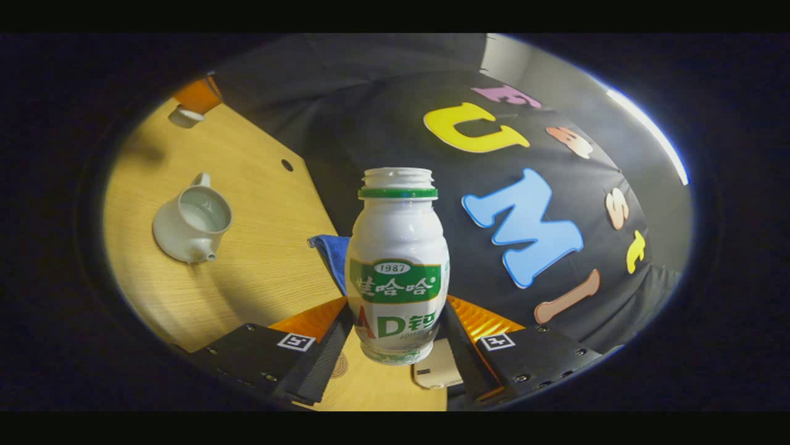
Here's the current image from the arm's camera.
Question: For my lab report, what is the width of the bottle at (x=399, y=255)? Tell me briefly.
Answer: Around 2.2 inches across.

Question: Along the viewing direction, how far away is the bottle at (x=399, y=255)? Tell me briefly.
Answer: Close to 3.7 inches.

